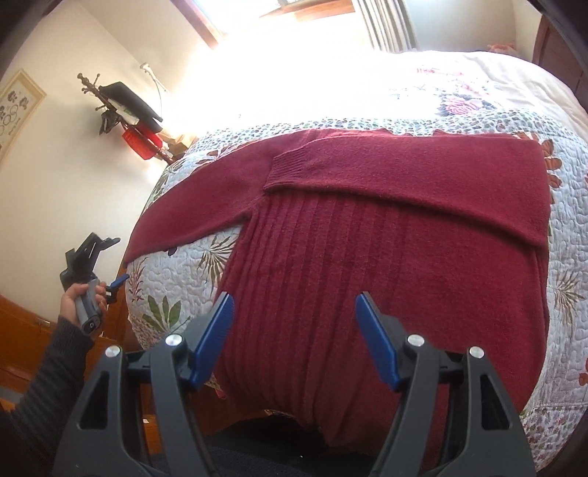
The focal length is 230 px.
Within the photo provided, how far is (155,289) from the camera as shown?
37.7 centimetres

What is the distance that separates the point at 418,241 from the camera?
20.0 cm

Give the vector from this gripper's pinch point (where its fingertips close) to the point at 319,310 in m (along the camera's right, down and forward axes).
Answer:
(0.023, 0.034, 0.089)

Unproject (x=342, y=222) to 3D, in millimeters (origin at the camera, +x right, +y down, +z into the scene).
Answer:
(51, -20, 242)

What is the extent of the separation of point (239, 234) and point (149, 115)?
6.680 feet

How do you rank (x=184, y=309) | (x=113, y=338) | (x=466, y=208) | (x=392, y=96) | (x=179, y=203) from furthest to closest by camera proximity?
(x=113, y=338), (x=392, y=96), (x=179, y=203), (x=184, y=309), (x=466, y=208)

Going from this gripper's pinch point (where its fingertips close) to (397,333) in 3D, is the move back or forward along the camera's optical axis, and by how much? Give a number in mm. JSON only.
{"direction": "back", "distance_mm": 49}

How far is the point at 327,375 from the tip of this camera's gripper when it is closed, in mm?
118

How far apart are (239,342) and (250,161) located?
11.84 inches

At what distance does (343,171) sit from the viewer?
0.273 m

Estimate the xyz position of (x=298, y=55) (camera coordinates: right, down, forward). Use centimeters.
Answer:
(2.3, -155.5, 142.3)

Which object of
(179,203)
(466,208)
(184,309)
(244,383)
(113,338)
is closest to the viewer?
(466,208)

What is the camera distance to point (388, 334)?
0.079m

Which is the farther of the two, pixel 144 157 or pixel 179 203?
pixel 144 157

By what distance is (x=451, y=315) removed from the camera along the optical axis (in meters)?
0.164

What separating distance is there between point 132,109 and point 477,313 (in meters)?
2.361

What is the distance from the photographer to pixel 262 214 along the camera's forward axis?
328 millimetres

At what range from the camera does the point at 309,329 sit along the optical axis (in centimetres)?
21.6

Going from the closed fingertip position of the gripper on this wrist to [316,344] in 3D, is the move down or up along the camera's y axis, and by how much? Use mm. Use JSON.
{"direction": "down", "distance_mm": 65}

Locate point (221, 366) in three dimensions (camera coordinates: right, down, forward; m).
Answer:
(-0.108, 0.182, 0.279)

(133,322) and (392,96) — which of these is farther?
(392,96)

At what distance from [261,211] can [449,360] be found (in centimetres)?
30.4

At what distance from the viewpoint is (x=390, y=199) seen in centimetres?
22.8

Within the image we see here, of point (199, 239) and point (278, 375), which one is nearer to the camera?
point (278, 375)

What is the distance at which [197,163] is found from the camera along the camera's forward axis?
451mm

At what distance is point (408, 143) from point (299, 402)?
1.160ft

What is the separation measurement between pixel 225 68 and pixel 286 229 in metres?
2.254
